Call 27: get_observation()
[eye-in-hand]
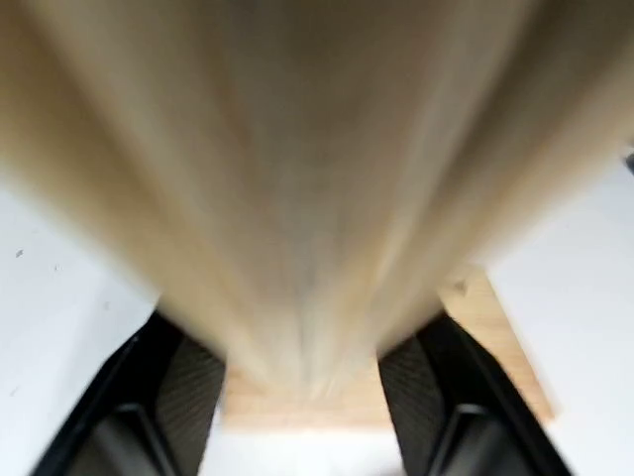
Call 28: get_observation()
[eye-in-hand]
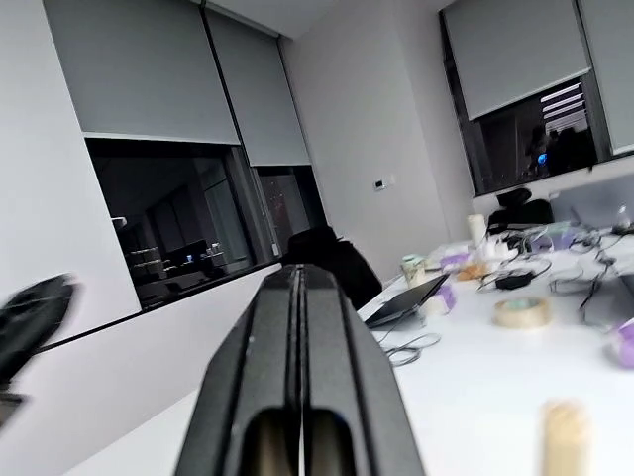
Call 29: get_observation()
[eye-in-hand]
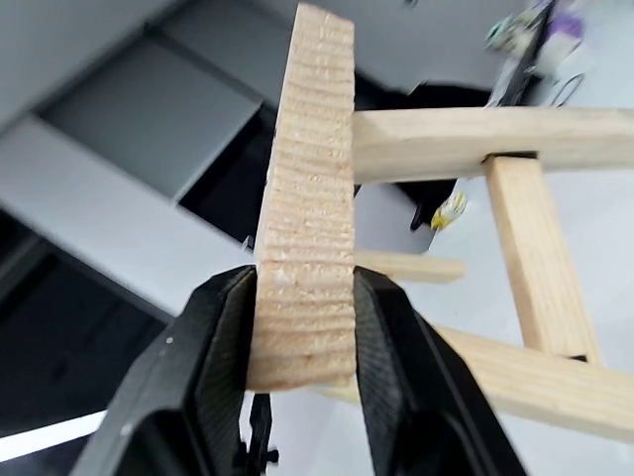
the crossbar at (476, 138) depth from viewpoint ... 131 mm
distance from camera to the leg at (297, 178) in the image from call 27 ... 70 mm
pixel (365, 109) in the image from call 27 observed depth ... 65 mm
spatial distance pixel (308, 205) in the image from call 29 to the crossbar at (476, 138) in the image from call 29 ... 86 mm
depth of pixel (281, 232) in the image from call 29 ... 94 mm
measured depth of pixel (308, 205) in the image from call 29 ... 100 mm
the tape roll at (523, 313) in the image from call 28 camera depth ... 709 mm
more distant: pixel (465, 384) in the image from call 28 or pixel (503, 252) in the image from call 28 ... pixel (503, 252) in the image from call 28
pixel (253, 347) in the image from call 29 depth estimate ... 80 mm
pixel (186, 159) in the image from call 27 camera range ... 72 mm
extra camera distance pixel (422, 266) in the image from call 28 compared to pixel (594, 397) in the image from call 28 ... 713 mm
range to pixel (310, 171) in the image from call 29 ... 106 mm
